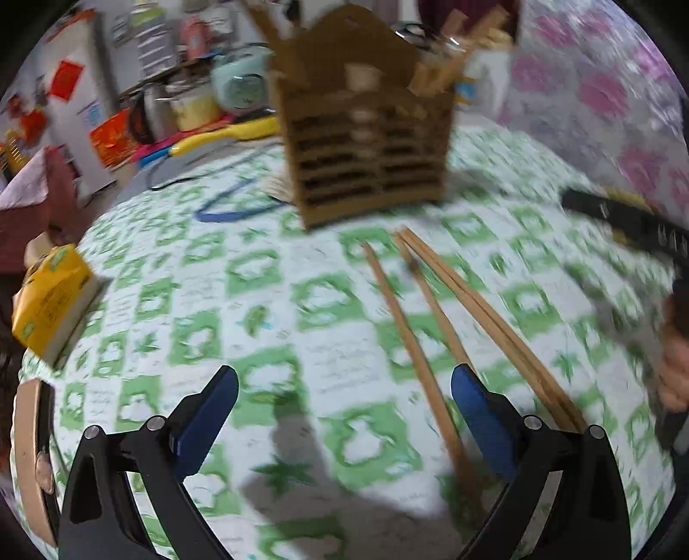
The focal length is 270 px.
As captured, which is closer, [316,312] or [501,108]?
[316,312]

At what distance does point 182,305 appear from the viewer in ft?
0.578

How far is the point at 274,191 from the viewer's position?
0.818 feet

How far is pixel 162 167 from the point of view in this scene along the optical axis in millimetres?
394

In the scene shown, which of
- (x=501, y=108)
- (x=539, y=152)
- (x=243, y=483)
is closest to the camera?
(x=243, y=483)

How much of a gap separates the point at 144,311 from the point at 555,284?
34.4cm

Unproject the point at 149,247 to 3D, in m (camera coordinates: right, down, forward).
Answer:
(-0.215, -0.051, 0.230)

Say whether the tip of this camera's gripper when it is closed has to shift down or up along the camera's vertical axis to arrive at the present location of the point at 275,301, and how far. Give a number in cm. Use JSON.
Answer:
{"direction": "up", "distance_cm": 2.9}

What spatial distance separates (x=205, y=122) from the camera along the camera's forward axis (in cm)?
62.0

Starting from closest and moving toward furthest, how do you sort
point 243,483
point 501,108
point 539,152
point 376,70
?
point 243,483, point 376,70, point 539,152, point 501,108

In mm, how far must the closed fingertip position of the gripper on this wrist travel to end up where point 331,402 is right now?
24

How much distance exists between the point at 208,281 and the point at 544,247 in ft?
0.979

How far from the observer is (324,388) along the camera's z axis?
13.7 cm

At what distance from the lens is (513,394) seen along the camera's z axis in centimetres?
12.4

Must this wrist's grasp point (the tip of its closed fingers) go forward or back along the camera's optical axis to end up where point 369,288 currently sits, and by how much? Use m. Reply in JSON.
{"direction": "forward", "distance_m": 0.049}

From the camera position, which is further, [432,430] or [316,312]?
[316,312]

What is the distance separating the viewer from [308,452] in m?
0.115

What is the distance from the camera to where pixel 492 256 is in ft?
0.635

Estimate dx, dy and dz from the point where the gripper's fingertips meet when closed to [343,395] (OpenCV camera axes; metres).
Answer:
(-0.001, 0.019, 0.003)

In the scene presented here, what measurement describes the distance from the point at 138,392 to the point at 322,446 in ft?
0.431

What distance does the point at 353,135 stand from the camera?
6.79 inches

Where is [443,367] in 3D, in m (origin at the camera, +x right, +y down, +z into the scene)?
(0.056, 0.042, 0.140)

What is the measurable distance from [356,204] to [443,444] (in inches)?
7.50

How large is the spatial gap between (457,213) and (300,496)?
0.835 ft

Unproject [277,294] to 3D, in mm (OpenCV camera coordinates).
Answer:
(-47, 0, 179)

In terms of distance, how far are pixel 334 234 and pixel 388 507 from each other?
0.198 m
